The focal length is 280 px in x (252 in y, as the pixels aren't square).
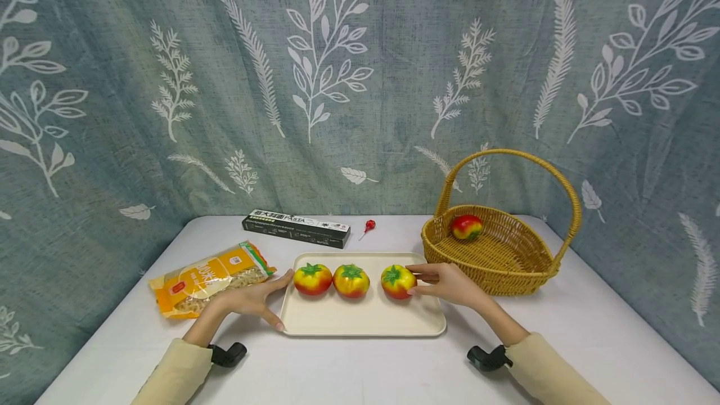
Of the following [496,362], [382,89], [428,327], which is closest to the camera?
[496,362]

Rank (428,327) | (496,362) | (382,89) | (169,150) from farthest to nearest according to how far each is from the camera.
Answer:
(169,150), (382,89), (428,327), (496,362)

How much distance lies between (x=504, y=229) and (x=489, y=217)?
4.6cm

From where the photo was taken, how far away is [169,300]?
0.529 meters

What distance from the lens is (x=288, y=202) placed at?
78.4 centimetres

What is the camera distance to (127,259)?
1.948ft

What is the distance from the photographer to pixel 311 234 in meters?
0.697

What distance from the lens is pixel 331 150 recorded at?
2.177ft

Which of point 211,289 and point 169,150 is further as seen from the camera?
point 169,150

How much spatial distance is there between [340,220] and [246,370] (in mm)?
425

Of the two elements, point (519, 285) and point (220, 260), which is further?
point (220, 260)

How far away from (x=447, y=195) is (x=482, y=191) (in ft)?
0.596

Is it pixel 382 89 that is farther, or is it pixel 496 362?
pixel 382 89

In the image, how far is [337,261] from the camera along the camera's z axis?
0.632m

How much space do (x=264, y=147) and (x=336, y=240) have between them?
30.6cm

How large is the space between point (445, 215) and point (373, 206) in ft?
0.650

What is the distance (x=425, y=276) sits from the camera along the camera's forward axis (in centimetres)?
54.6

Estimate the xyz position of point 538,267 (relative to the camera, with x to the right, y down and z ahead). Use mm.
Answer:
(392, 153, 584)

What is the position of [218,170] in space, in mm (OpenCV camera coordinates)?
(-344, -90, 719)

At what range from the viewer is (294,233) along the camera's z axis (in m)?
0.708

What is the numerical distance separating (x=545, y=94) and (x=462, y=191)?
0.297 meters

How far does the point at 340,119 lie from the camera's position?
636 mm

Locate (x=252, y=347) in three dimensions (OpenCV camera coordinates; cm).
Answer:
(-16.9, 27.5, 47.3)
